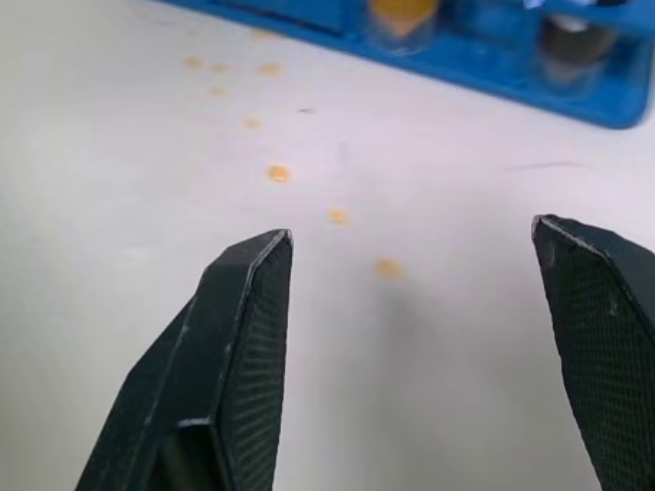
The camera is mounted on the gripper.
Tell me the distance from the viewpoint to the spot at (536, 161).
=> I'd say 21.1 centimetres.
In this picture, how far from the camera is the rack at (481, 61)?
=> Looks like 22.8 centimetres.
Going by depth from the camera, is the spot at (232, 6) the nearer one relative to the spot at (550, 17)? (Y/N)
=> N
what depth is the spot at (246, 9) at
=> It's 24.6 centimetres away.
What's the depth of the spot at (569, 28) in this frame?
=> Depth: 19.3 centimetres.
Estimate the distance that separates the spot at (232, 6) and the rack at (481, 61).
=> Looks like 11.2 centimetres.
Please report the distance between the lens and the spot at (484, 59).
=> That's 22.9 centimetres.
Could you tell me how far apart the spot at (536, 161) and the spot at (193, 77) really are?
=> The distance is about 14.3 centimetres.
